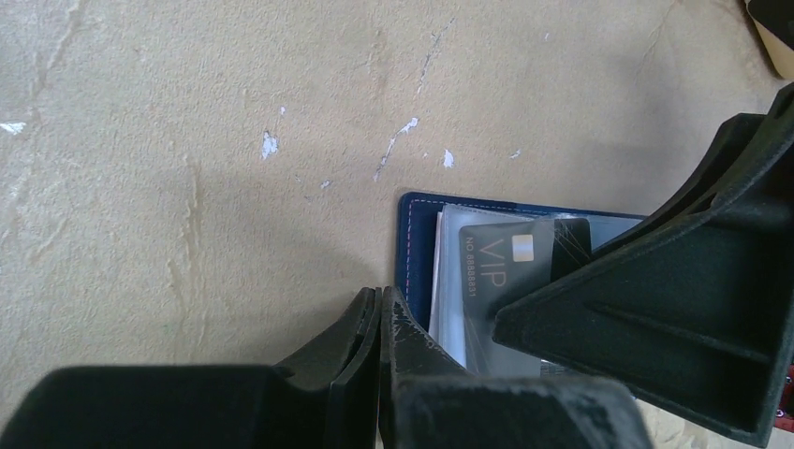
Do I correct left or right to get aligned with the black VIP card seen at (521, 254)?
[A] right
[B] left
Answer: A
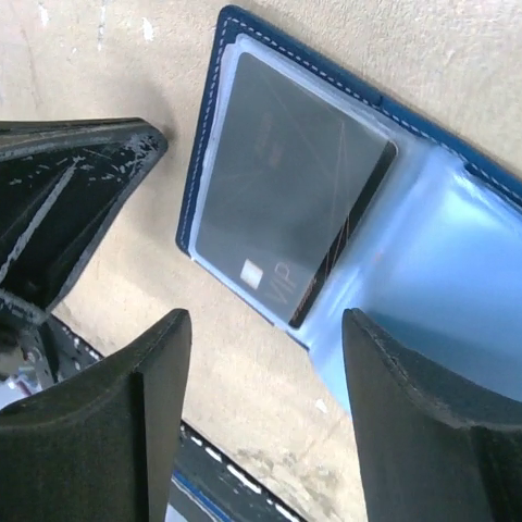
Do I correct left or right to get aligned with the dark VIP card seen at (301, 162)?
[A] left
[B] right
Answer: B
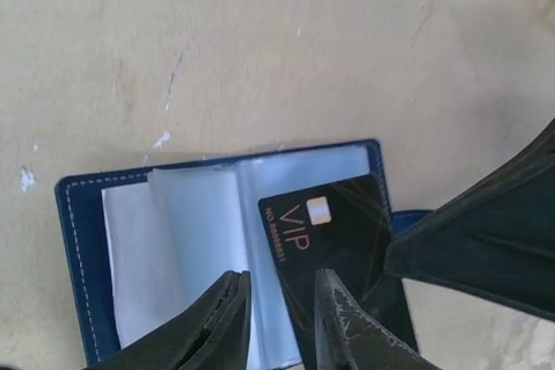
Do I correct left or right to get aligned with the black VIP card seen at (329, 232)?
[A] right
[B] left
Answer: A
